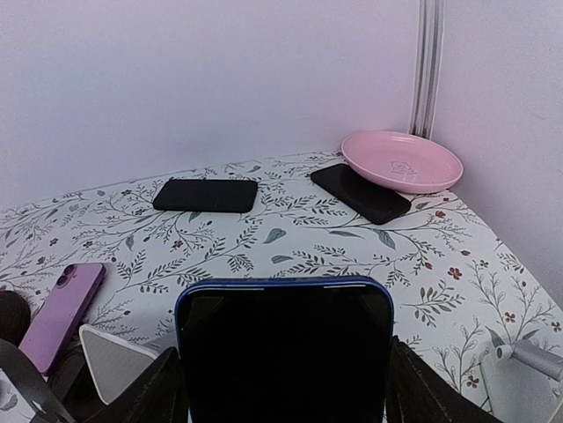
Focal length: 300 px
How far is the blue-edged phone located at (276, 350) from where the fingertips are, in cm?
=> 1.2 cm
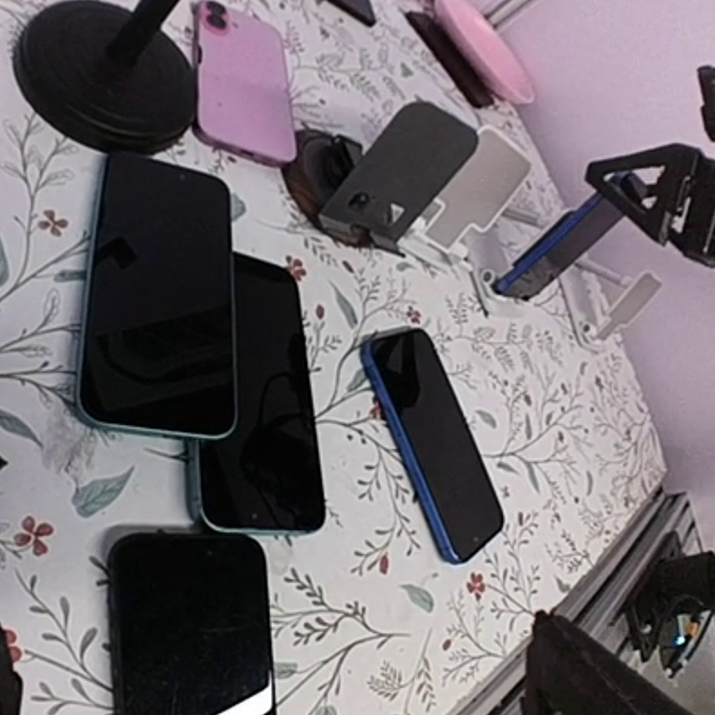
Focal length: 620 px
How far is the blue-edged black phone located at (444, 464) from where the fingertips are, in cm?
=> 29.2 cm
